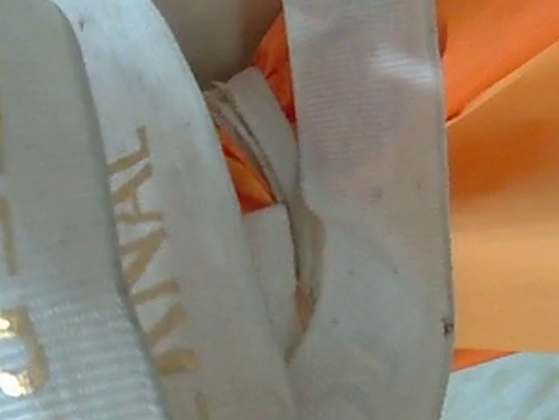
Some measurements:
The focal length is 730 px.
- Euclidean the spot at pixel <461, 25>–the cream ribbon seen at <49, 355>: 9.4 cm
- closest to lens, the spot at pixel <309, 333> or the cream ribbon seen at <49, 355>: The cream ribbon seen at <49, 355>
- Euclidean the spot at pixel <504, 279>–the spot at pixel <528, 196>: 1.6 cm
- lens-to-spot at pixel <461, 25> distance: 12.7 cm
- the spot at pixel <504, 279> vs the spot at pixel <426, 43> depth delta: 3.9 cm
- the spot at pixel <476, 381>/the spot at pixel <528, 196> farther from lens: The spot at pixel <476, 381>
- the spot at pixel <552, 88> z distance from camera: 14.6 cm
